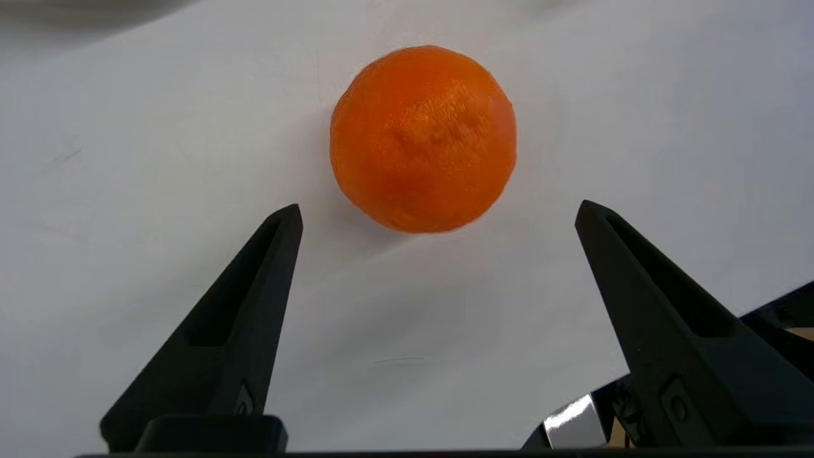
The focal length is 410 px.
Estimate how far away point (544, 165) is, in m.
0.221
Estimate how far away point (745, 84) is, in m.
0.234
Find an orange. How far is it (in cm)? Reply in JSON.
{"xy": [422, 119], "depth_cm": 13.3}
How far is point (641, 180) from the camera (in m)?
0.234
